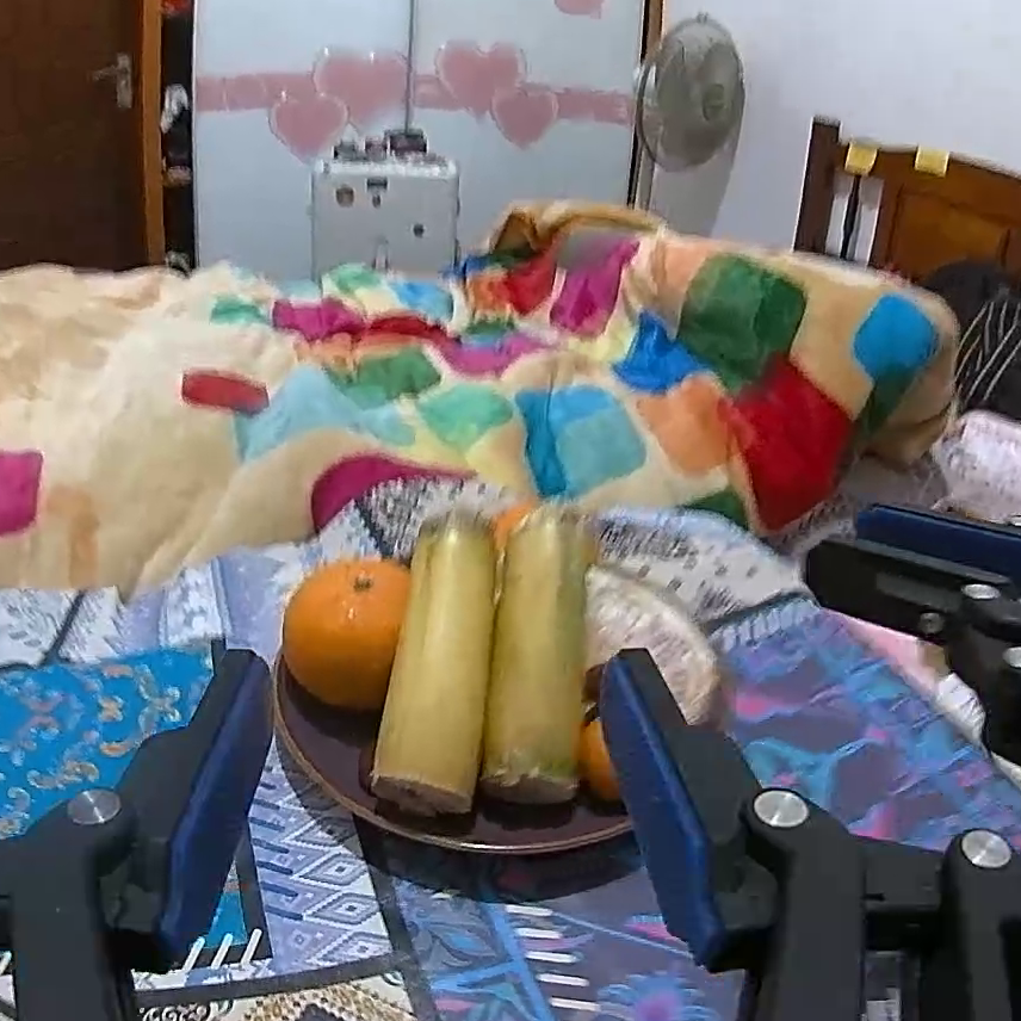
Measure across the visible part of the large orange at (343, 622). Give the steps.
Real size ≈ 6.1 cm
Endpoints: (323, 703), (359, 558)
Apparent size = √((359 − 323)² + (703 − 558)²) = 149 px
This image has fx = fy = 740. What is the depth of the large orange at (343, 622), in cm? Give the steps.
Distance = focal length × real size / apparent size = 740 × 6.1 / 149 = 30.3 cm
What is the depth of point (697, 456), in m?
0.637
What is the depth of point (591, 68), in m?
1.986
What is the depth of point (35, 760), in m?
0.263
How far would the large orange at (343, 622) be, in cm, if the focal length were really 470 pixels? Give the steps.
Distance = focal length × real size / apparent size = 470 × 6.1 / 149 = 19.2 cm
